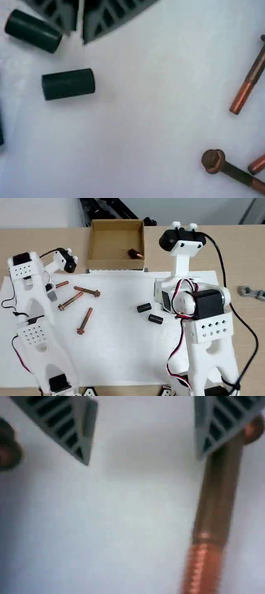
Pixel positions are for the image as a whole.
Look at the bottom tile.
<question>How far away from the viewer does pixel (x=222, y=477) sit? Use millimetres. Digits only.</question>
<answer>127</answer>
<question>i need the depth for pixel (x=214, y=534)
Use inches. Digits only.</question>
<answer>4.9</answer>
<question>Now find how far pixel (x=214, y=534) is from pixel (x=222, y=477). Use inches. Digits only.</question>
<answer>1.5</answer>
